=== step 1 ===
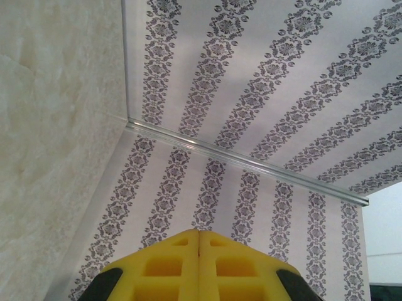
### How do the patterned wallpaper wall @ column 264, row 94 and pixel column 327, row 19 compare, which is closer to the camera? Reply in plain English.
Comparing the patterned wallpaper wall @ column 264, row 94 with pixel column 327, row 19, the nearer to the camera is pixel column 327, row 19.

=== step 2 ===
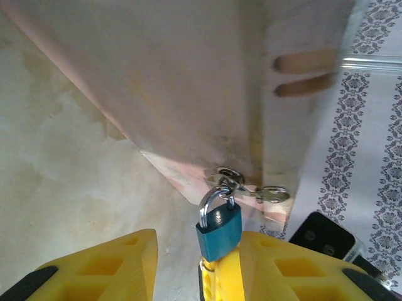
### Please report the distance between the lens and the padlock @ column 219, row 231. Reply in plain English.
The range from the camera to the padlock @ column 219, row 231 is 120 millimeters.

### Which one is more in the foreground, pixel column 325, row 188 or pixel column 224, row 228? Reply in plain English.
Comparing how far pixel column 325, row 188 and pixel column 224, row 228 are from the camera, the nearer is pixel column 224, row 228.

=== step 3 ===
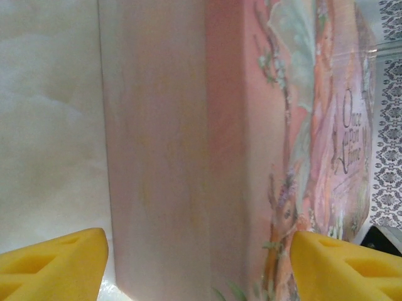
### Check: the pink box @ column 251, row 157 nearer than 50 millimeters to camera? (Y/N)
N

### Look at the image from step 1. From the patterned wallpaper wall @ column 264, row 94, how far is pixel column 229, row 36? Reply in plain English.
The straight-line distance between the patterned wallpaper wall @ column 264, row 94 and pixel column 229, row 36 is 186 millimeters.

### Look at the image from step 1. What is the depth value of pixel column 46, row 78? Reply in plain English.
Pixel column 46, row 78 has a depth from the camera of 311 millimeters.

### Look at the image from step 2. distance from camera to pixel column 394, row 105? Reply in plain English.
Pixel column 394, row 105 lies at roughly 674 millimeters from the camera.

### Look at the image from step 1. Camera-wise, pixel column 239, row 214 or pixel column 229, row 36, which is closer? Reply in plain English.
Comparing how far pixel column 239, row 214 and pixel column 229, row 36 are from the camera, the nearer is pixel column 229, row 36.

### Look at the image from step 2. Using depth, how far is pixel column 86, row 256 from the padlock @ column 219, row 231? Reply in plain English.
The Euclidean distance from pixel column 86, row 256 to the padlock @ column 219, row 231 measures 66 millimeters.

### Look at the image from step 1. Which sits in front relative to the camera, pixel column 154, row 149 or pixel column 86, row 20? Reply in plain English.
Between pixel column 154, row 149 and pixel column 86, row 20, the one that comes first in depth is pixel column 86, row 20.

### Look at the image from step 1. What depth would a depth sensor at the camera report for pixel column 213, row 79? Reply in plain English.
Pixel column 213, row 79 has a depth from the camera of 635 millimeters.

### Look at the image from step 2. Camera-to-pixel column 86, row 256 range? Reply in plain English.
Relative to the camera, pixel column 86, row 256 sits at a depth of 70 millimeters.

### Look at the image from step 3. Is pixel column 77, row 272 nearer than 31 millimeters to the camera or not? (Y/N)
N

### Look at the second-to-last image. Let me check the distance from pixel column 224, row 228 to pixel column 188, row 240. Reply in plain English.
In the real scene, pixel column 224, row 228 and pixel column 188, row 240 are separated by 145 millimeters, point to point.

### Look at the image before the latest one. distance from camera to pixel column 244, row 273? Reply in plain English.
The picture puts pixel column 244, row 273 at a depth of 88 millimeters.

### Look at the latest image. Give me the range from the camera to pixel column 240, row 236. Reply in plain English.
The camera sees pixel column 240, row 236 at a depth of 74 millimeters.

